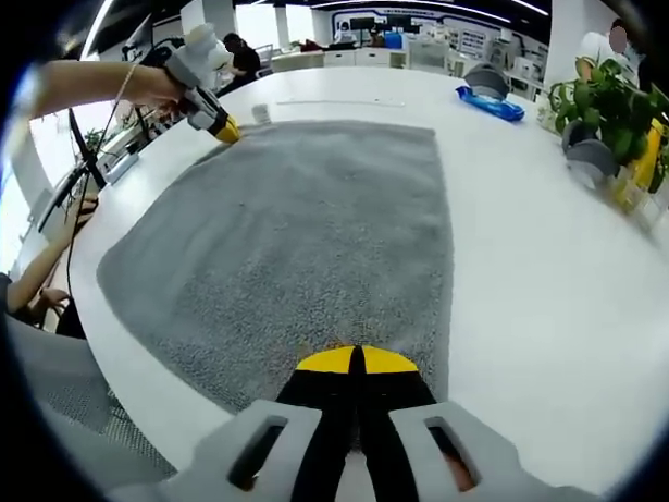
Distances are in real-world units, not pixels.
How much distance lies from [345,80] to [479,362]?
743 mm

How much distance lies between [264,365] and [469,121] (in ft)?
1.51

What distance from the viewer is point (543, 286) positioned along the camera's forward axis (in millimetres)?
124

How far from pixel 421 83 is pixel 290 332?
72.7cm

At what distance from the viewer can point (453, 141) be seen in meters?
0.26

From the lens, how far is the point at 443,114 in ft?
1.09

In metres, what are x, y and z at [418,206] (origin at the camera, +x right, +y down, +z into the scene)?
(0.072, -0.039, 0.187)

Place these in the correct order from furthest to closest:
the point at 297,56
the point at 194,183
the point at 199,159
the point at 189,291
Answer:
the point at 297,56 > the point at 199,159 > the point at 194,183 > the point at 189,291

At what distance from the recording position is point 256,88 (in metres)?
0.66

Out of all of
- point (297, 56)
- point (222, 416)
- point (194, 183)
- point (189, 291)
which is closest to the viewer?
point (222, 416)

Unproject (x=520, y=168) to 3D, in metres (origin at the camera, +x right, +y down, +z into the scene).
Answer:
(0.249, -0.111, 0.220)

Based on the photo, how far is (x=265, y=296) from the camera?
0.14 meters

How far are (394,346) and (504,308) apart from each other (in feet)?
0.27

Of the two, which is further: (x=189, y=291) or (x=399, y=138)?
(x=399, y=138)

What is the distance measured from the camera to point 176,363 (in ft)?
0.39

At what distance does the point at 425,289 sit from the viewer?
138mm

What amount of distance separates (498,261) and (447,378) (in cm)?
9.9

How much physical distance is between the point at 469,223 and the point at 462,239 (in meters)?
0.02

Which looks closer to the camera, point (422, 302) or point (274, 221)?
point (422, 302)

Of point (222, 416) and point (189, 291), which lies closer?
point (222, 416)

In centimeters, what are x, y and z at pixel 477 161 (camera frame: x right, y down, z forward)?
(17.5, -11.1, 23.0)

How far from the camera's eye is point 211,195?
0.755ft

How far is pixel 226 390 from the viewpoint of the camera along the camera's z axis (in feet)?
0.35
